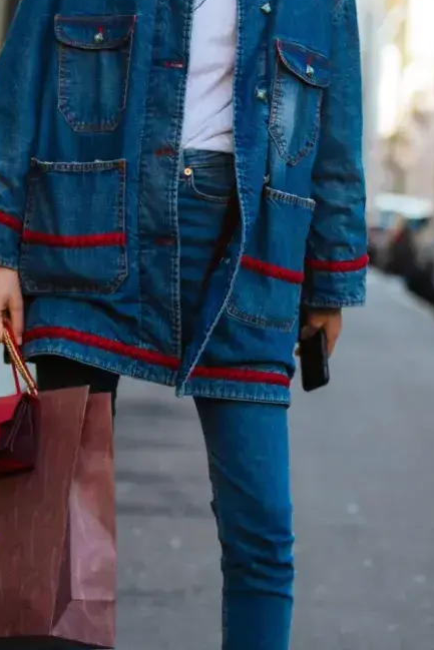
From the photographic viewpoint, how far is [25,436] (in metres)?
3.60

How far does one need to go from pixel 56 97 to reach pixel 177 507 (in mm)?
4642

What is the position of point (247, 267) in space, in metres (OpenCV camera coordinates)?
(0.05, -0.10, 3.81)

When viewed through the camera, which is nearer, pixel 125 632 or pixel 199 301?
pixel 199 301

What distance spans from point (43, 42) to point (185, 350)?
589 mm

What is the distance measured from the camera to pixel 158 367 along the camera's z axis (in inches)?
151

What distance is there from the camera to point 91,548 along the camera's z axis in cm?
365

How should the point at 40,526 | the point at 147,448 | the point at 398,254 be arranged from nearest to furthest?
the point at 40,526
the point at 147,448
the point at 398,254

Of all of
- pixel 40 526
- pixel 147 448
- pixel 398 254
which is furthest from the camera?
pixel 398 254

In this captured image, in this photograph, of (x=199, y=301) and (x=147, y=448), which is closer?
(x=199, y=301)

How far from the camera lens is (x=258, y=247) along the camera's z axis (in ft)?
12.5

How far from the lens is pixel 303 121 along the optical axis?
3867 mm

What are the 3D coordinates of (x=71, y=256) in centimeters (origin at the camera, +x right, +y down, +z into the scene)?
(-25, -12, 381)

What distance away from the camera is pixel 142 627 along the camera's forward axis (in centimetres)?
602

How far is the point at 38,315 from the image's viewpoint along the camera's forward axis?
3850 mm

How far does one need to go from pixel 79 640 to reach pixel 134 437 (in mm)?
7257

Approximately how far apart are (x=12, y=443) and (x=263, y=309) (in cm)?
53

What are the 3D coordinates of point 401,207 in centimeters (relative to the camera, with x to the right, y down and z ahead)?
(466, -297, 5693)

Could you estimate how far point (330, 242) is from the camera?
3.95 metres

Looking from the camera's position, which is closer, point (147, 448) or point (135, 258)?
point (135, 258)

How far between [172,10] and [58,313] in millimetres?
555

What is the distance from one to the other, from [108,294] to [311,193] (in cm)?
42

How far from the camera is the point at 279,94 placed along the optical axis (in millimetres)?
3816
